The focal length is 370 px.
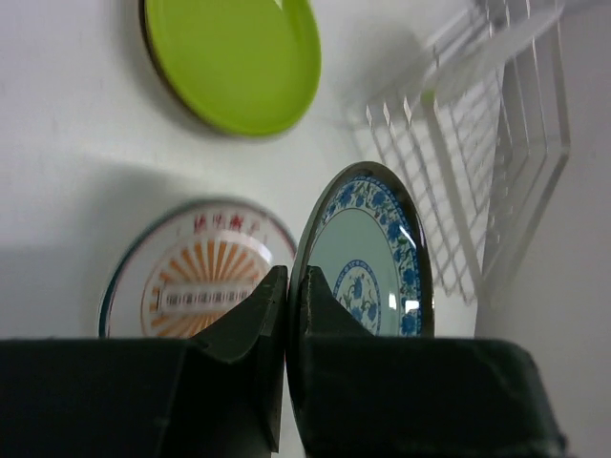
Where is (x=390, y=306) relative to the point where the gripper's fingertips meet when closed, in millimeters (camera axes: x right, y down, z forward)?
(58, 30, 86)

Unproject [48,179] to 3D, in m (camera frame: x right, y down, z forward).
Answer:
(-0.159, -0.033, 0.225)

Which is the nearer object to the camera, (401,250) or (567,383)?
(401,250)

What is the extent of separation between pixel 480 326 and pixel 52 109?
791 millimetres

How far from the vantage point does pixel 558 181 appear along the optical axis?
0.674 meters

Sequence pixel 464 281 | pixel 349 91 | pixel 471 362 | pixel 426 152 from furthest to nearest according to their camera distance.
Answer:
pixel 464 281 > pixel 426 152 > pixel 349 91 > pixel 471 362

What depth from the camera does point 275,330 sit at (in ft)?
0.323

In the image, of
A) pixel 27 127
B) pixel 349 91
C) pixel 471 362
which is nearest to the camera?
pixel 471 362

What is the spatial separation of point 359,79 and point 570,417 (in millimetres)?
685

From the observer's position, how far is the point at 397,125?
1.562 ft

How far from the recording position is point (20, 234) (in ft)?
0.716

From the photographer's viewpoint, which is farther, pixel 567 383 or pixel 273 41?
pixel 567 383

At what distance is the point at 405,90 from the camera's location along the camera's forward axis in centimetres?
48.3

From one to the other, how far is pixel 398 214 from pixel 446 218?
1.283ft

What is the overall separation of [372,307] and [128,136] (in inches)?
7.87

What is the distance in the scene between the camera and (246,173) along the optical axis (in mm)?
325

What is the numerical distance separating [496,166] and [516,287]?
23.8 cm

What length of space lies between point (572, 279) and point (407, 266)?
22.87 inches

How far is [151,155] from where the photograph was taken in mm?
267

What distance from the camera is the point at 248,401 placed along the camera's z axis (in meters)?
0.064

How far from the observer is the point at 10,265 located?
0.216 m

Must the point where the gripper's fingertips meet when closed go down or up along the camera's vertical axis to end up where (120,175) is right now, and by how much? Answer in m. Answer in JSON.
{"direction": "up", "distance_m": 0.057}

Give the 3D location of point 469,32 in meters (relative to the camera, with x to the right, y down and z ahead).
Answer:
(0.260, -0.325, 0.596)

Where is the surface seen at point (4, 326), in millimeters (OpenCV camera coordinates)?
(-178, 54, 216)

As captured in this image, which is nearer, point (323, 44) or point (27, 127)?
point (27, 127)

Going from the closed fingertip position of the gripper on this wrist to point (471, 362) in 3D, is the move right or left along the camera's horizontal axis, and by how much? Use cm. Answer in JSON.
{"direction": "right", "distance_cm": 2.0}

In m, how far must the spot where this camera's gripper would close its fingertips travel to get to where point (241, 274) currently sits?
0.178
